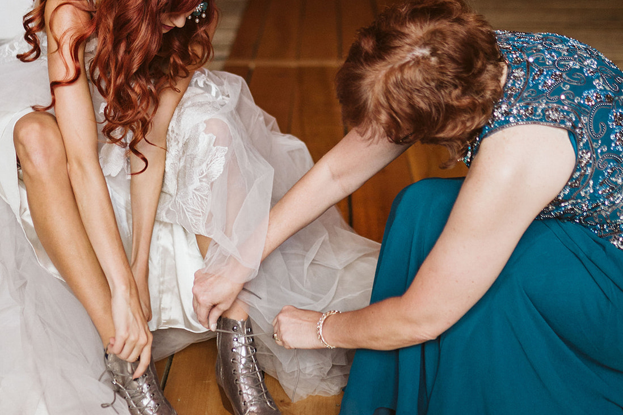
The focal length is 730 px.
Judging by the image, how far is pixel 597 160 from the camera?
3.89 feet

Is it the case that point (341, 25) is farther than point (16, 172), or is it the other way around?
point (341, 25)

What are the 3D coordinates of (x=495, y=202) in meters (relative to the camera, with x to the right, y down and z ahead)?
(0.28, -0.01, 1.12)

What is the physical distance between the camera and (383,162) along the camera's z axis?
149 cm

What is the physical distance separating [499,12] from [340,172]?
345 centimetres

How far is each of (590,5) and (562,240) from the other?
397cm

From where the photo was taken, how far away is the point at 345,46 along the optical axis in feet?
13.2

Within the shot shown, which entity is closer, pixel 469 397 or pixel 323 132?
pixel 469 397

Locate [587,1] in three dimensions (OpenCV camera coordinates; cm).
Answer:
(182, -136, 482)

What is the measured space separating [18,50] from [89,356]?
74cm

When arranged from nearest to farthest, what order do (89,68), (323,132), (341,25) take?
(89,68)
(323,132)
(341,25)

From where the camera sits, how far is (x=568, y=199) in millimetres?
1222

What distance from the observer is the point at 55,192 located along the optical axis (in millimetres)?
1359

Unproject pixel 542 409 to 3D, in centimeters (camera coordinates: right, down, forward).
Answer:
(40, 35, 128)

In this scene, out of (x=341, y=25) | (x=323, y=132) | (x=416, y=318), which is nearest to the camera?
(x=416, y=318)

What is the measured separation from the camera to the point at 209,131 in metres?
1.56

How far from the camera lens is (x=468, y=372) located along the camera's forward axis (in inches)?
51.2

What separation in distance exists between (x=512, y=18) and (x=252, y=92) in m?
1.97

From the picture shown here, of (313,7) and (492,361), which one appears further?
(313,7)

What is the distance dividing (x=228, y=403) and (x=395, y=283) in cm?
44

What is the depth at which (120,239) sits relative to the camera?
4.57ft

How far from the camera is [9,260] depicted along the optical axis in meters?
1.48

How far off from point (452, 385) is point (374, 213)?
41.5 inches
